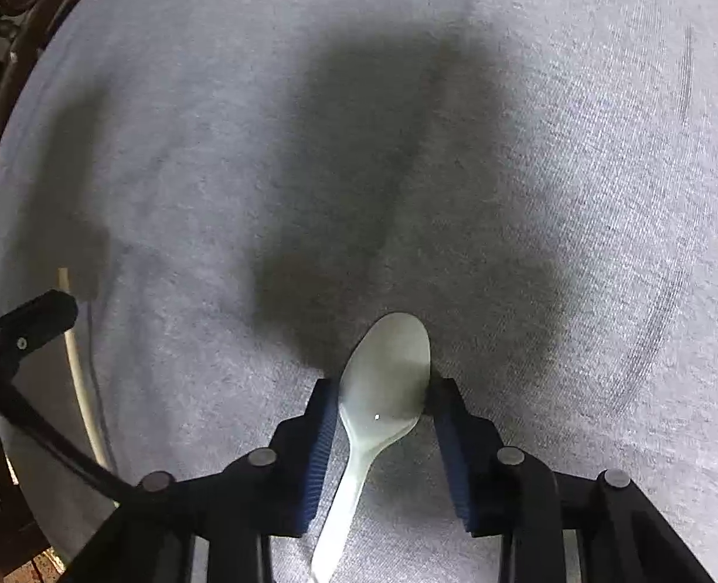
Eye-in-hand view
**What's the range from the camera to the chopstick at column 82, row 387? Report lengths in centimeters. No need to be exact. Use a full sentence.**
The chopstick at column 82, row 387 lies at roughly 15 centimeters from the camera.

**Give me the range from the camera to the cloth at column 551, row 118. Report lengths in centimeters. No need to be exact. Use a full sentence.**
Looking through the camera, the cloth at column 551, row 118 is about 11 centimeters away.

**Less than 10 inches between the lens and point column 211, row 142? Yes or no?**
yes

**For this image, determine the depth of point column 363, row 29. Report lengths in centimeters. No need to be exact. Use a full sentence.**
From where the picture was taken, point column 363, row 29 is about 12 centimeters away.

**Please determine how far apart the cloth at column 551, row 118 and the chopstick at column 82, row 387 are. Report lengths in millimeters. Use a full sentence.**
The distance from the cloth at column 551, row 118 to the chopstick at column 82, row 387 is 254 millimeters.

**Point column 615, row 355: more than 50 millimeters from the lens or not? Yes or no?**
yes

